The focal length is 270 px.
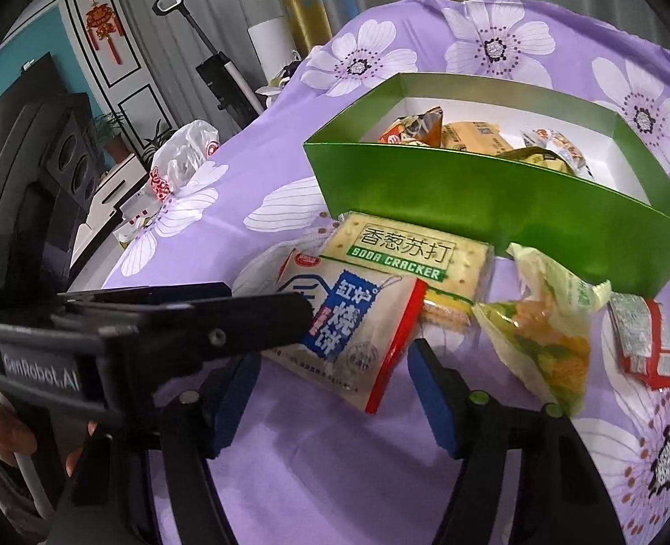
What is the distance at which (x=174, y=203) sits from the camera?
0.310m

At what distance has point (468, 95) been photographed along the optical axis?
9.17 inches

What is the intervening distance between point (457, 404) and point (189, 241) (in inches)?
10.78

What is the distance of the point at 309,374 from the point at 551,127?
337 millimetres

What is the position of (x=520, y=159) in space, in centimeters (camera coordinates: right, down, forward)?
(11.8, -7.3, 13.4)

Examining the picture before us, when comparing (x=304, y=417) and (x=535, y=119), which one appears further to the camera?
(x=535, y=119)

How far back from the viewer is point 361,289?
14.2 centimetres

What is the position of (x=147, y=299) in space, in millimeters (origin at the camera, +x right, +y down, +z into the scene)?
(-108, 15, 129)

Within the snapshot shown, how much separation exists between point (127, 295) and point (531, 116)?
38.8 cm

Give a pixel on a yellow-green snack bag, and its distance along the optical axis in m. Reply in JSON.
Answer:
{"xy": [545, 333], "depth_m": 0.085}

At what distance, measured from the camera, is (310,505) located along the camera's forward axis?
0.094m

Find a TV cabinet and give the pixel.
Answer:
[104, 196]

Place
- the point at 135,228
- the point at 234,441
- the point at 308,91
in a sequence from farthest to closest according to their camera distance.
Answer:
the point at 135,228 > the point at 308,91 > the point at 234,441

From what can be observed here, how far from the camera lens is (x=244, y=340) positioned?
78 mm

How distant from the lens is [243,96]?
1.061 m

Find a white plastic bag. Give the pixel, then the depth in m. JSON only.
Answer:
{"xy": [180, 160], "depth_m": 0.620}

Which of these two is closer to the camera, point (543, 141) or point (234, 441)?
point (234, 441)

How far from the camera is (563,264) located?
0.126m

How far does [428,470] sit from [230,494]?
102 millimetres

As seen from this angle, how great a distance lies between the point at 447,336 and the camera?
0.137 meters
